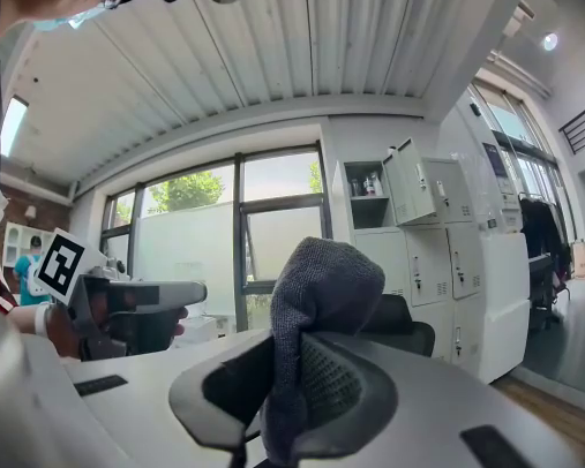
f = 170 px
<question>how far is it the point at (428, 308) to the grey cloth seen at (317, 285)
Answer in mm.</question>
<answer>1133 millimeters.</answer>
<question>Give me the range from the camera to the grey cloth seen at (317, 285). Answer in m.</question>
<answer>0.10 meters.</answer>
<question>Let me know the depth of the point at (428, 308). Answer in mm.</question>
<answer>822 millimeters.</answer>
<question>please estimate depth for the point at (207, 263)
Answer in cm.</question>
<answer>184 centimeters.</answer>
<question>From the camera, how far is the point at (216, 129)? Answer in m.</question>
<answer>1.73 meters.</answer>
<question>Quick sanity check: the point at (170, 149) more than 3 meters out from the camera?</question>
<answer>No.</answer>
